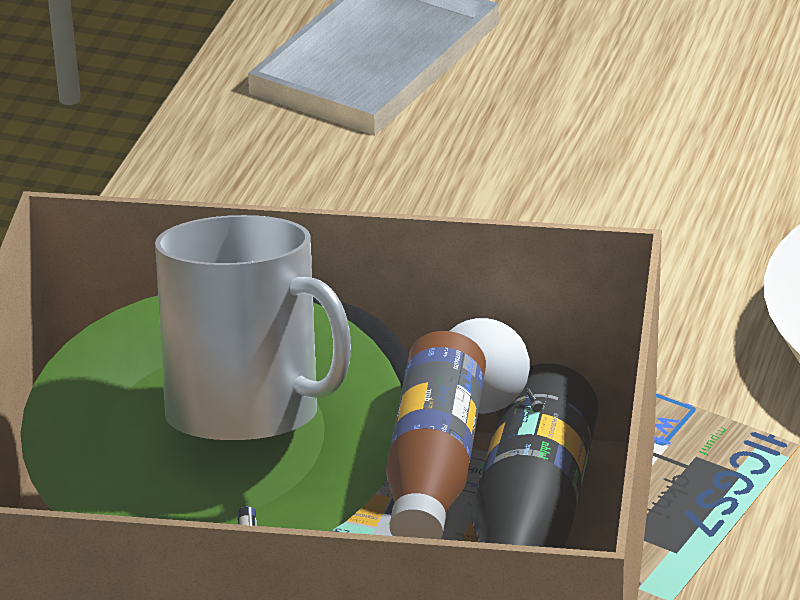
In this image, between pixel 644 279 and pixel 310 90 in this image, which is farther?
pixel 310 90

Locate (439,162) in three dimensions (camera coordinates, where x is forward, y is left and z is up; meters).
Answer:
(2.189, -0.029, 0.101)

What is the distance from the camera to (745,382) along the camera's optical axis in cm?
197.7

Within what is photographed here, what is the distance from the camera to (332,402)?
1782mm

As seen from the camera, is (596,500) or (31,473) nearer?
(31,473)

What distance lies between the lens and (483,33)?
2.321m

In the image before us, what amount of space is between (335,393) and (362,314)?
58 mm

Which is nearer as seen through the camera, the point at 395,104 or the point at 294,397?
the point at 294,397

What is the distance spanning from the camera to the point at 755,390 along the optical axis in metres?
1.970

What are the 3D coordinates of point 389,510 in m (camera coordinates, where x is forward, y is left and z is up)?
(1.843, 0.006, -0.130)

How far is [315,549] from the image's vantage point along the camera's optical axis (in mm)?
1615

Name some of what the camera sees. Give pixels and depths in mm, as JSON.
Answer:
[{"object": "mug", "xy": [243, 327], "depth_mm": 1692}, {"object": "tray", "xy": [370, 57], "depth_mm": 2299}]

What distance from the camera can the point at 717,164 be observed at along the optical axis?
7.148 ft

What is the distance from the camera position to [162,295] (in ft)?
5.620

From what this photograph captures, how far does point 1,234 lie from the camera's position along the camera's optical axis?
366.0 centimetres

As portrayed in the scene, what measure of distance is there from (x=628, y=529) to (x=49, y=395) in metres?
0.376

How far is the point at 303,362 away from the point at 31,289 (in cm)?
24.8

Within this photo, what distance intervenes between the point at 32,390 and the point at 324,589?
0.256 metres
